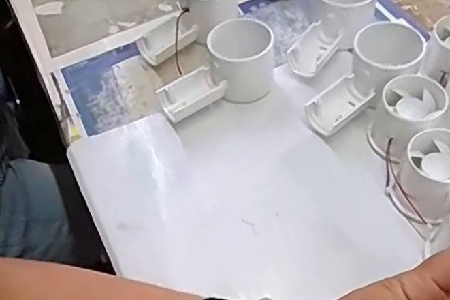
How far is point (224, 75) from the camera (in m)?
0.436
